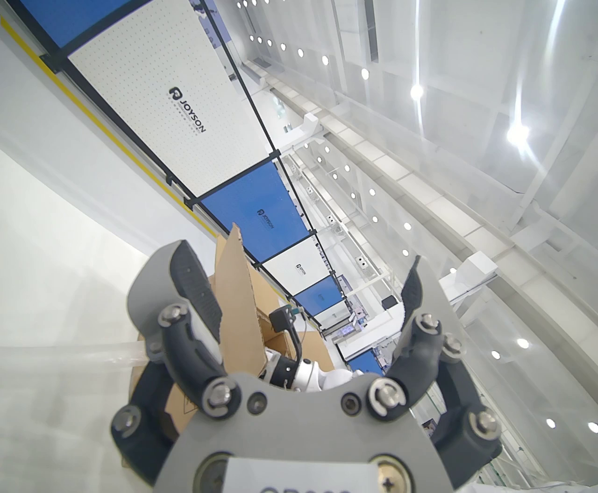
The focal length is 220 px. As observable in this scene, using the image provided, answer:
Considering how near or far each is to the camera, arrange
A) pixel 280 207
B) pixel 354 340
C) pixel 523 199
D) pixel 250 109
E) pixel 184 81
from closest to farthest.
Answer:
pixel 184 81
pixel 250 109
pixel 280 207
pixel 523 199
pixel 354 340

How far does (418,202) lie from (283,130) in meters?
5.224

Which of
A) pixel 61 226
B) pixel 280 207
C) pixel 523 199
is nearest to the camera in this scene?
pixel 61 226

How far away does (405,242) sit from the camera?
730.1 centimetres

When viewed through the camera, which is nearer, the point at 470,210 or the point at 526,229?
the point at 526,229

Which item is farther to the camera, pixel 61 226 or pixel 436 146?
pixel 436 146

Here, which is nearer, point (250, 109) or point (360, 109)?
point (250, 109)

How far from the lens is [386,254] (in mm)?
7662

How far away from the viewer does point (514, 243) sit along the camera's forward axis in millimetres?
4888

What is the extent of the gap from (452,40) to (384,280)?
6019 mm

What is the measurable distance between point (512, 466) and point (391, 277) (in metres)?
6.140

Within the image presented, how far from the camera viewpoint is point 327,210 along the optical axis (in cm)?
795.1

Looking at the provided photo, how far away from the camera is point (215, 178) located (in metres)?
2.407

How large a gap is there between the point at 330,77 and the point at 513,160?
5.586m

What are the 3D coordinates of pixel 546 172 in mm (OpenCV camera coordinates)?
(4182, -1291, 3523)

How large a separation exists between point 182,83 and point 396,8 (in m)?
4.809

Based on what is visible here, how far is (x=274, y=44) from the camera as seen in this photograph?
802.9cm

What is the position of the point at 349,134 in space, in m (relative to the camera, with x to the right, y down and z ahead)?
(1.490, -3.768, 7.457)

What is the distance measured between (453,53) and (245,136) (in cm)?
431.2

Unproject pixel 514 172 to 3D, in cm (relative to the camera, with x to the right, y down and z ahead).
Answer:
(409.4, -144.2, 412.7)

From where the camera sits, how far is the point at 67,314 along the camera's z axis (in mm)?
288

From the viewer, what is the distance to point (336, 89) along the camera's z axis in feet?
22.749

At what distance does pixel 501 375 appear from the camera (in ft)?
18.373
